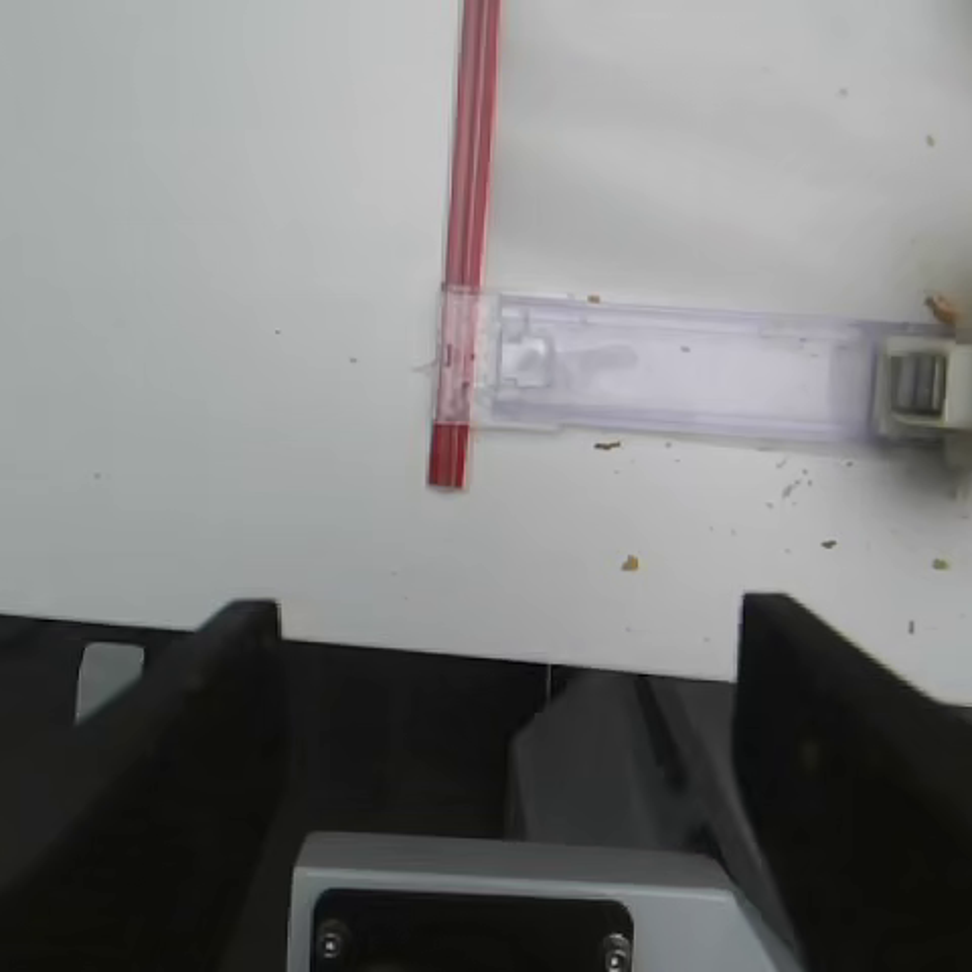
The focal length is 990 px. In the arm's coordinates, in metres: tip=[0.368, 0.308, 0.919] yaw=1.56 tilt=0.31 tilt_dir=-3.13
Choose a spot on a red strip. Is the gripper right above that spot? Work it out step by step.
Red strip: at (472, 59)
Going straight down, the gripper lands at: (508, 504)
Error right in the image ≈ -0.008 m
Error up in the image ≈ 0.123 m
Image right, in the arm's axes = (cos(yaw), sin(yaw)) = (cos(1.56), sin(1.56)) = (0.011, 1.000)
Image up, in the arm's axes = (-sin(yaw), cos(yaw)) = (-1.000, 0.011)
Move = error right × image right + error up × image up = -0.008 × (0.011, 1.000) + 0.123 × (-1.000, 0.011) = (-0.123, -0.007) m
Target = tip + move = (0.368, 0.308) + (-0.123, -0.007) = (0.245, 0.301) m
Distance to move = √((-0.123)² + (-0.007)²) = 0.123 m
Lined up (within 0.02 m)? 0.123 ≥ 0.02, so no
